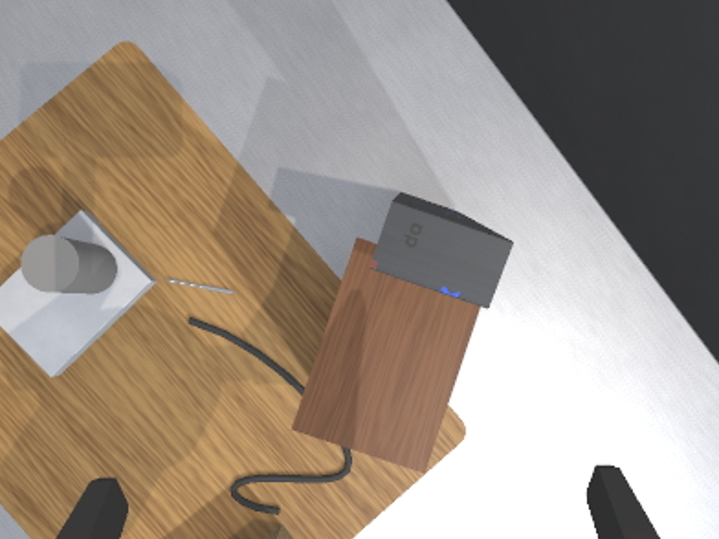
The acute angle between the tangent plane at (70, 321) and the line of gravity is 90 deg.
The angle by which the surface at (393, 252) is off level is 12 deg.
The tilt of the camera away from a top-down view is 3 deg.
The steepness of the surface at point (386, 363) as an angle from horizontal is 0 deg.
